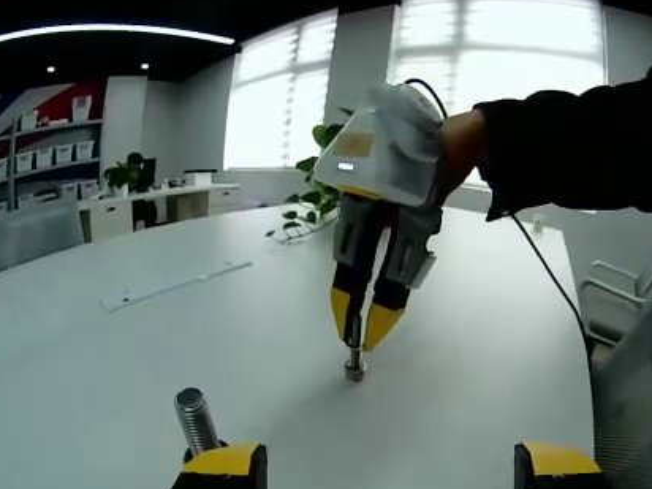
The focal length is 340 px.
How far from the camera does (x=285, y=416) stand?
23.6cm

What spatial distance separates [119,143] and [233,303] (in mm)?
5644

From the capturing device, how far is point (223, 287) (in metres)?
0.514

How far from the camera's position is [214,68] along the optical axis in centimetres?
457.5

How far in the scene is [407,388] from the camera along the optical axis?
0.891 feet

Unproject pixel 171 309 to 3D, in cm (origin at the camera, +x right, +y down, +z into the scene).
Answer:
(-21.7, 8.0, 42.4)

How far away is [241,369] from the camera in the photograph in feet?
0.975

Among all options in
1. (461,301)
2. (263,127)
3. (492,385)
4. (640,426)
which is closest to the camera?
(640,426)

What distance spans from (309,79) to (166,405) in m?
3.731

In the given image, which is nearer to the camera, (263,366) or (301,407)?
(301,407)

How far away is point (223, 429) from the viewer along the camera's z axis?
0.217 m

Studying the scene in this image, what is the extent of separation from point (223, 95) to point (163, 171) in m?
1.936

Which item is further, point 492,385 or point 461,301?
point 461,301

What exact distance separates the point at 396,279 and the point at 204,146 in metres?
5.172

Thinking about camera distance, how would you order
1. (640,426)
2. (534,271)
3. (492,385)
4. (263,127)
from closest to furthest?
(640,426) < (492,385) < (534,271) < (263,127)

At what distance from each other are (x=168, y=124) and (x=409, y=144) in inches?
250.88

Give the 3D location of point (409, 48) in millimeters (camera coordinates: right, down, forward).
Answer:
(638, -1771, 2539)

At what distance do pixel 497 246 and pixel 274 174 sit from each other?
314.0 centimetres

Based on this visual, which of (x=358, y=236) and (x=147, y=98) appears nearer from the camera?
(x=358, y=236)

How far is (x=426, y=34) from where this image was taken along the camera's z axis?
241.0 cm

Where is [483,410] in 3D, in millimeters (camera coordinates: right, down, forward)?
(131, 139, 234)

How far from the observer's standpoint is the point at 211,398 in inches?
9.98

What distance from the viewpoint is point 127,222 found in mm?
2544
